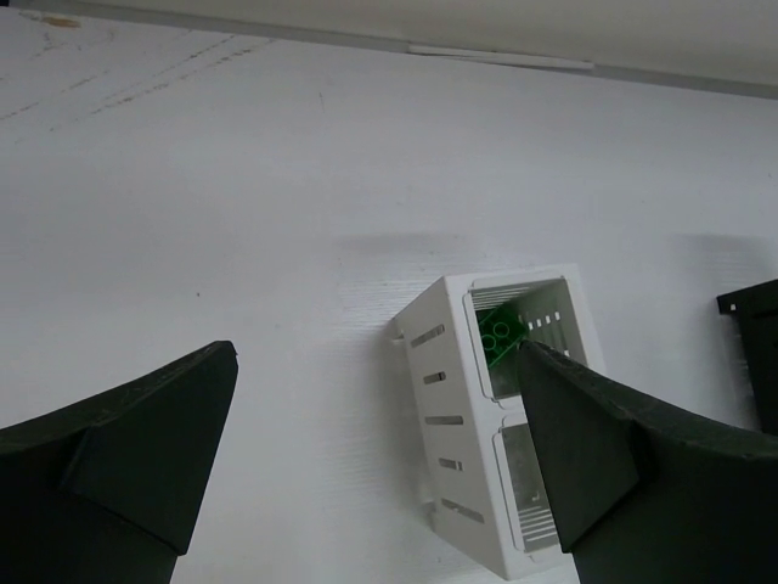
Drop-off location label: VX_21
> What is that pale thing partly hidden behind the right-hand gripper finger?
A white slotted plastic container
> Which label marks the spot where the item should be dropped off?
The drop-off location is labelled VX_21.
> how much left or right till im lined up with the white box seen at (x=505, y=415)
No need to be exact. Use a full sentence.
Seen from the wrist camera, the white box seen at (x=505, y=415) is offset from the fingertips by 8 centimeters right.
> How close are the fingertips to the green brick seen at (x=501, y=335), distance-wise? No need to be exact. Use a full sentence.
The gap between the jaw tips and the green brick seen at (x=501, y=335) is about 27 centimeters.
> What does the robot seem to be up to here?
It seems to be picking up or placing a toy brick at a white two-compartment container.
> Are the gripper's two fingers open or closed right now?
Open
